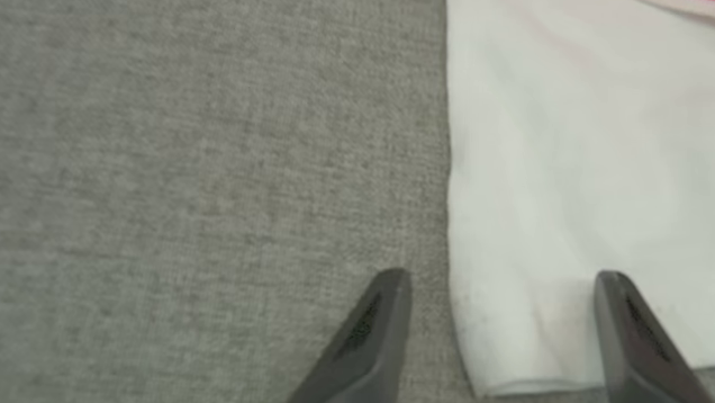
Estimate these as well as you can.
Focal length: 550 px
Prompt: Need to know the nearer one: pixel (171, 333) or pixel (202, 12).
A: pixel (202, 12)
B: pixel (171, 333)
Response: B

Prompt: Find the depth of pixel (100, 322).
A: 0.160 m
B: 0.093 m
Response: B

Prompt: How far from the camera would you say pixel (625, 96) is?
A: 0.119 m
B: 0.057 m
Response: A

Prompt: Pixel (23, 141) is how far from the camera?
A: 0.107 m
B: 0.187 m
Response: A

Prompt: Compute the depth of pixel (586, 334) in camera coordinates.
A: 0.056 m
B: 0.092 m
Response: B

